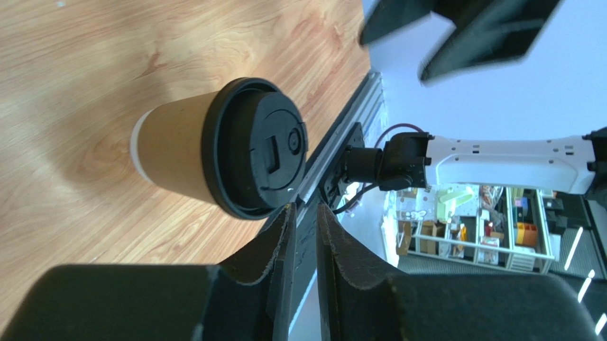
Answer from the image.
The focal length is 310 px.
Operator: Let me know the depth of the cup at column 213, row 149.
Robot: 16.1cm, roughly.
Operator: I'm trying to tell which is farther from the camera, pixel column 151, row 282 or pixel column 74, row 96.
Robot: It would be pixel column 74, row 96.
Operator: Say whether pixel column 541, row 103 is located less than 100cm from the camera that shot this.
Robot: yes
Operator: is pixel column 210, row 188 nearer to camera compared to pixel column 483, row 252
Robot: yes
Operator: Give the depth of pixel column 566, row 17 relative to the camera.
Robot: Depth: 53.6cm.
